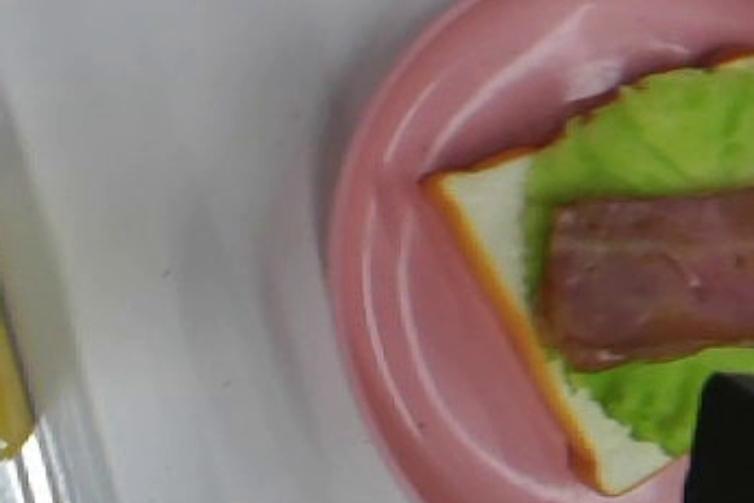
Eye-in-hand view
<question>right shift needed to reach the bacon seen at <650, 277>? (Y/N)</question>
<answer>Y</answer>
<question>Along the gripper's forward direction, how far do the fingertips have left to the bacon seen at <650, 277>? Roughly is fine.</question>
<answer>18 cm</answer>
